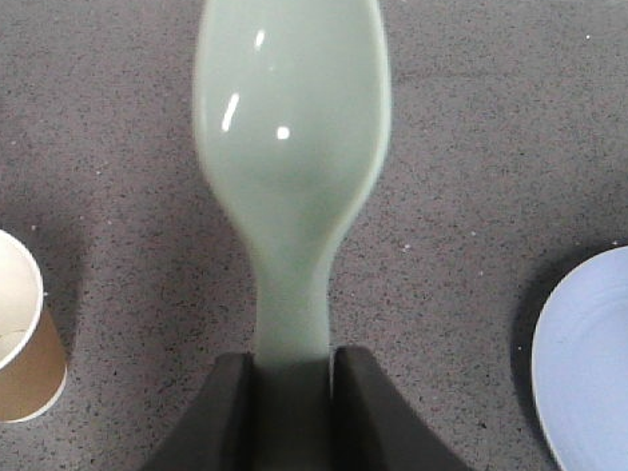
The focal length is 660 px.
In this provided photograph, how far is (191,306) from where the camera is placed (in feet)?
1.51

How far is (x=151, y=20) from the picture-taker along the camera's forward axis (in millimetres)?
582

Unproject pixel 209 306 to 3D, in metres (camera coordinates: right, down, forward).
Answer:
(-0.073, 0.050, 0.463)

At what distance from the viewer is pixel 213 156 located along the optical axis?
0.13 m

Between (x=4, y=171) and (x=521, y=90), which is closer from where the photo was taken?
(x=4, y=171)

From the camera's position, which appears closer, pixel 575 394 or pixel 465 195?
pixel 575 394

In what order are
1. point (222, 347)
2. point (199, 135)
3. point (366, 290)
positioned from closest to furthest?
point (199, 135), point (222, 347), point (366, 290)

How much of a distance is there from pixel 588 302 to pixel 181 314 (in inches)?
11.19

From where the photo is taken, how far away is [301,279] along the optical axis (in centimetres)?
11.9

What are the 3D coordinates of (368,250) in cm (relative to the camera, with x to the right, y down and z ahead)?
(4.1, 1.1, 49.8)

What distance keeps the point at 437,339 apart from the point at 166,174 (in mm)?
238

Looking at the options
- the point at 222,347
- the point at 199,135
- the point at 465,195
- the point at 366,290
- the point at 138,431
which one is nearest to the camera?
the point at 199,135

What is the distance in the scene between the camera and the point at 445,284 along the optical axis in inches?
19.31

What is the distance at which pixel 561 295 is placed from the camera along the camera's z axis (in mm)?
463

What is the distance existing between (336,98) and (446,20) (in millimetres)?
520

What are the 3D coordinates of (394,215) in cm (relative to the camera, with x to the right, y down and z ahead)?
(6.3, -1.5, 51.5)

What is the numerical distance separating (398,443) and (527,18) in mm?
622

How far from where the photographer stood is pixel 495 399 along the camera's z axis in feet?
1.49

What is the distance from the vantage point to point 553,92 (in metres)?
0.59

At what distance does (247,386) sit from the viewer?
103 millimetres

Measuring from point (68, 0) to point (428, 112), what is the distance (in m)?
0.33

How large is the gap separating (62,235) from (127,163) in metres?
0.08

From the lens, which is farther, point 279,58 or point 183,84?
point 183,84
